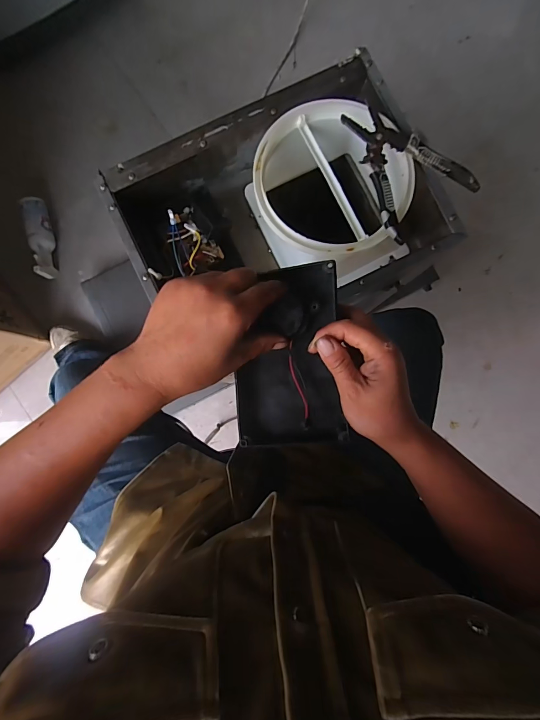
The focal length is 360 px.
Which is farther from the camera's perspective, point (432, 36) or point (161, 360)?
point (432, 36)

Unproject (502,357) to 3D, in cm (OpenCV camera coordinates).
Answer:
(66.5, -0.8, 102.3)

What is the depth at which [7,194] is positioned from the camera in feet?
4.480

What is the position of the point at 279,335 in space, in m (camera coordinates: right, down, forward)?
(0.008, -0.021, 0.309)

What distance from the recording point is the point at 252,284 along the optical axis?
0.277m

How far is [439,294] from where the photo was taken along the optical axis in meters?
1.032

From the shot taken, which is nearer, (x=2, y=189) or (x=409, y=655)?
(x=409, y=655)

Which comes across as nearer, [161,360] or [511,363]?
[161,360]

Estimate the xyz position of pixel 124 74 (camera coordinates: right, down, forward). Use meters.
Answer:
(-0.456, -0.894, 1.120)

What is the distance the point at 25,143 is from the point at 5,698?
66.83 inches

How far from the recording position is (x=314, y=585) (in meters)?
0.215

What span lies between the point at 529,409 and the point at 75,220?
4.657 feet

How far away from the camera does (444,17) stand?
46.69 inches

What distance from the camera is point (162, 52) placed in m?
1.146

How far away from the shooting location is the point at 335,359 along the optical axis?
29.1cm

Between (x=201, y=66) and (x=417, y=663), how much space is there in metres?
1.494

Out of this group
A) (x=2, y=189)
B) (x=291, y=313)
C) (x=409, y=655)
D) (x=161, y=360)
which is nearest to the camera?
(x=409, y=655)

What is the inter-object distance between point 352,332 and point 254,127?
351 mm

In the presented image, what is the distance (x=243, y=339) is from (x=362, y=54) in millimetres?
461

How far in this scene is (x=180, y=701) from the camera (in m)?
0.161

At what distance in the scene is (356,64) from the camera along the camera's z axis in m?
0.475

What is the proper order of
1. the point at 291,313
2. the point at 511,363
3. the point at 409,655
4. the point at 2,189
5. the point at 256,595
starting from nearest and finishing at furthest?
the point at 409,655 → the point at 256,595 → the point at 291,313 → the point at 511,363 → the point at 2,189

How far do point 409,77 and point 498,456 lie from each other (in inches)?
47.33
